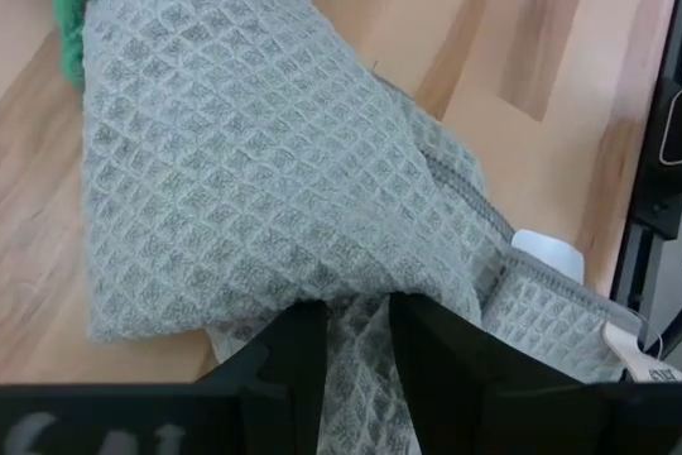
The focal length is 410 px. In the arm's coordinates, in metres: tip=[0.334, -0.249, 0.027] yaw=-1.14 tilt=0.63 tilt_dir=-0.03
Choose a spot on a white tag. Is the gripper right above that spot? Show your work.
White tag: pixel (649, 370)
Going straight down, the gripper lands at: (355, 302)
Gap right in the picture ≈ 0.109 m
Gap up in the picture ≈ -0.021 m
Picture right, in the arm's axes = (cos(yaw), sin(yaw)) = (cos(-1.14), sin(-1.14)) = (0.418, -0.909)
Picture up, in the arm's axes = (-sin(yaw), cos(yaw)) = (0.909, 0.418)
Move = gap right × picture right + gap up × picture up = 0.109 × (0.418, -0.909) + (-0.021) × (0.909, 0.418) = (0.026, -0.108) m
Goal = tip + move = (0.334, -0.249) + (0.026, -0.108) = (0.360, -0.357) m
Distance to move = √(0.026² + (-0.108)²) = 0.111 m
Lined up (within 0.02 m)? 0.111 ≥ 0.02, so no
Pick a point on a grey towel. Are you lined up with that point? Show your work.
Grey towel: pixel (284, 190)
Going straight down, the gripper lands at: (355, 302)
Gap right in the picture ≈ -0.022 m
Gap up in the picture ≈ 0.026 m
Picture right, in the arm's axes = (cos(yaw), sin(yaw)) = (cos(-1.14), sin(-1.14)) = (0.418, -0.909)
Picture up, in the arm's axes = (-sin(yaw), cos(yaw)) = (0.909, 0.418)
Move = gap right × picture right + gap up × picture up = -0.022 × (0.418, -0.909) + 0.026 × (0.909, 0.418) = (0.014, 0.031) m
Goal = tip + move = (0.334, -0.249) + (0.014, 0.031) = (0.348, -0.218) m
Distance to move = √(0.014² + 0.031²) = 0.034 m
Lined up (within 0.02 m)? 0.034 ≥ 0.02, so no
